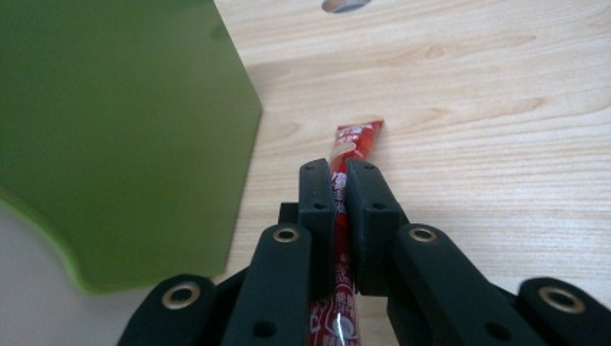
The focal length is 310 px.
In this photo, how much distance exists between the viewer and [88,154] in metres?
0.087

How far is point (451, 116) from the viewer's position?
171 mm

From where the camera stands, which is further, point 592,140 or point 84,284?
point 592,140

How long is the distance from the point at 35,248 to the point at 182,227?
5.1 centimetres

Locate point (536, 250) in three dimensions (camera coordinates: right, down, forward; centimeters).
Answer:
(9.0, 3.0, 12.0)

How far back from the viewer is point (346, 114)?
0.194 meters

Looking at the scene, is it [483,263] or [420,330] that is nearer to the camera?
[420,330]

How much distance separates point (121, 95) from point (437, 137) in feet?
0.473

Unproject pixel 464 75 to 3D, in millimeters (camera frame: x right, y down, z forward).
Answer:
(96, -58, 187)

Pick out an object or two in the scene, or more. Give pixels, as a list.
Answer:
- red sachet (353, 143)

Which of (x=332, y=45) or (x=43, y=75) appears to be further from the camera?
(x=332, y=45)

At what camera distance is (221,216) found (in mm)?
150

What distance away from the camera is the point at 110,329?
0.092 m

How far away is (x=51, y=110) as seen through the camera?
7.8 cm

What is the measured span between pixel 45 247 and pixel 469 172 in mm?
159

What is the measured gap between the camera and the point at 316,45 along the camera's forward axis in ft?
0.832

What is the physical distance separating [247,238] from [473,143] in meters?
0.123

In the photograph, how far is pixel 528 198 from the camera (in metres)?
0.133
